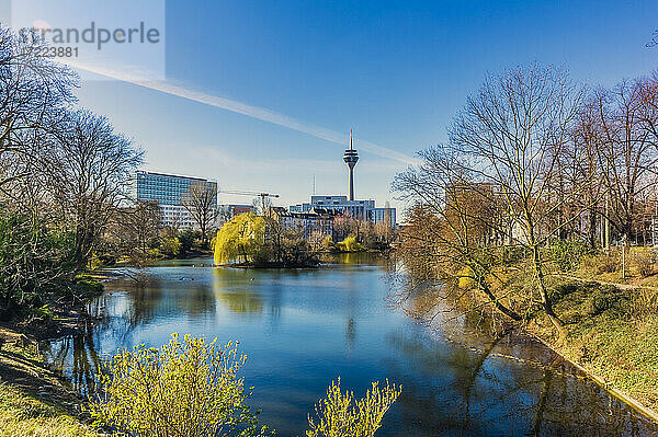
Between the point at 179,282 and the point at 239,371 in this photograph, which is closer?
the point at 239,371

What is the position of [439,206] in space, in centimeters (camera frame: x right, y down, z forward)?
(357, -39, 1448)

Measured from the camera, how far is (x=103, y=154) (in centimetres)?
1975

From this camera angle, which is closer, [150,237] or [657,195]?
[657,195]

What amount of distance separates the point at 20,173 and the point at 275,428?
251 inches

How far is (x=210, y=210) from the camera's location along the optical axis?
60.2 metres

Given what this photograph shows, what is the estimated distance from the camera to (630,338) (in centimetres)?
1054

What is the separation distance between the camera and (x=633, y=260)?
57.7 ft

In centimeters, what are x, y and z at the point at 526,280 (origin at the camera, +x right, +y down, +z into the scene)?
(603, 190, 1363)

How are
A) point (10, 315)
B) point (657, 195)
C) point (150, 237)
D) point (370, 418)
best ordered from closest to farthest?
point (370, 418)
point (10, 315)
point (657, 195)
point (150, 237)

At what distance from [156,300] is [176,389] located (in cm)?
1819

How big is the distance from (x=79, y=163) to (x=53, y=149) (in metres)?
10.7

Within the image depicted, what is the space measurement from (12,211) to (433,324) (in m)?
13.0

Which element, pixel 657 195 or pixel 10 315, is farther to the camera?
pixel 657 195

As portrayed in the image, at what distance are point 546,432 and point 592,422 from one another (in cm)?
94

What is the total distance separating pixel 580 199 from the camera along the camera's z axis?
807 inches

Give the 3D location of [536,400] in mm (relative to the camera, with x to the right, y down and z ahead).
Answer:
(4180, 3661, 9000)

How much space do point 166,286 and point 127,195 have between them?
701 cm

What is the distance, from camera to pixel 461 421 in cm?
814

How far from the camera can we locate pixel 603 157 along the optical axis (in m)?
21.4

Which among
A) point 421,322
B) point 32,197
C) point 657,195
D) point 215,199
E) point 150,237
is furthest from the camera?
point 215,199

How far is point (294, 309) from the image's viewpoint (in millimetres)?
18969

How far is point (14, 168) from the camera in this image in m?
8.56
